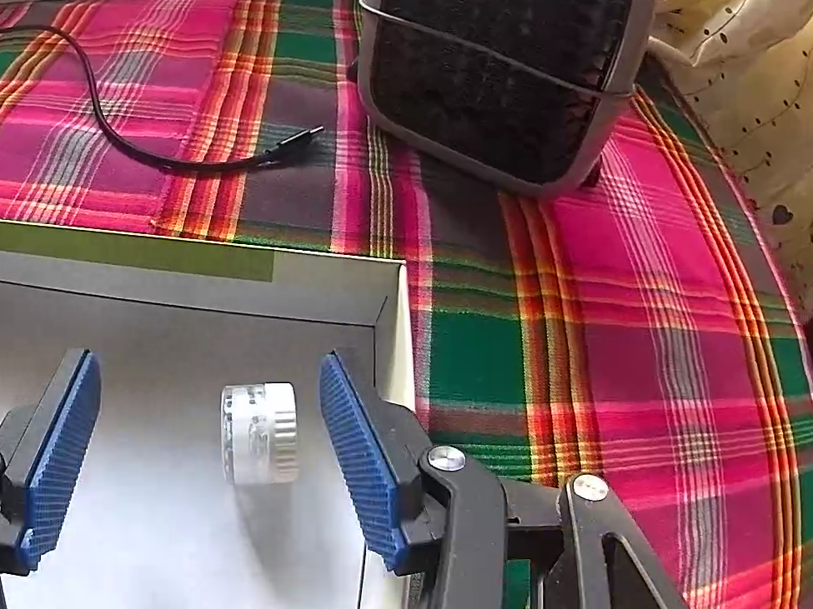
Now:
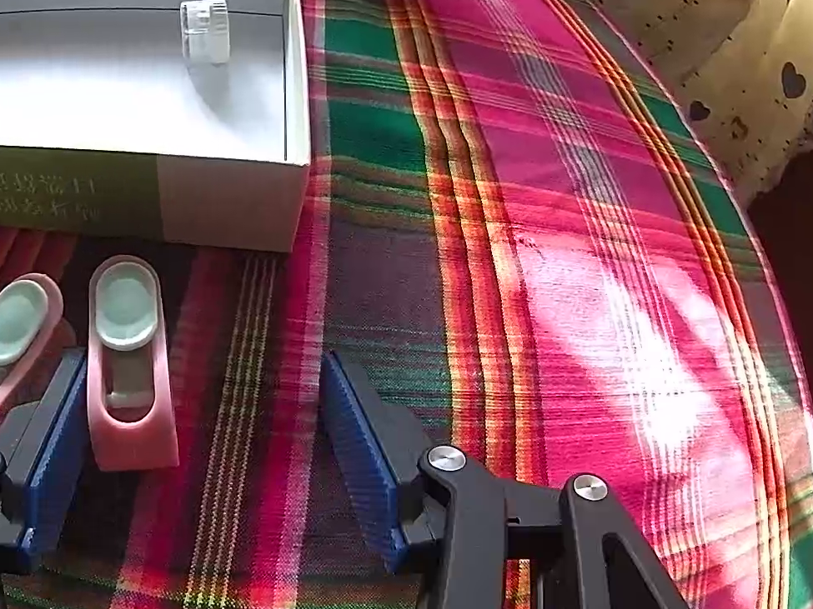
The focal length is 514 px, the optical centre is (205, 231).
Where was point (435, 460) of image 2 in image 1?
on the gripper
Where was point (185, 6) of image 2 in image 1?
[227, 410]
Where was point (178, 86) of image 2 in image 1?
[216, 510]
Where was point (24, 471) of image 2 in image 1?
on the gripper
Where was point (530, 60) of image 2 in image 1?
[672, 338]
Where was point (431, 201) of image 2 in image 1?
out of view
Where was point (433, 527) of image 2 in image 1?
on the gripper
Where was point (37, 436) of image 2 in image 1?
on the gripper
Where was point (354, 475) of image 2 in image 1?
on the gripper
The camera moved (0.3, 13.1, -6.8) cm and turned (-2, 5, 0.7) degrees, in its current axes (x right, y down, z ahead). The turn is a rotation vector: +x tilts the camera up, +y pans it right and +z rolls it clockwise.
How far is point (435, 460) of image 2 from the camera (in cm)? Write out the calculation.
Match in image 1: it moves with the camera, so can't triangulate
Estimated depth ~ 7.4 cm
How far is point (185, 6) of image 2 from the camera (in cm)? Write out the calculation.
Match in image 1: (227, 410)
Lens distortion: too large to triangulate
Estimated depth ~ 19.2 cm
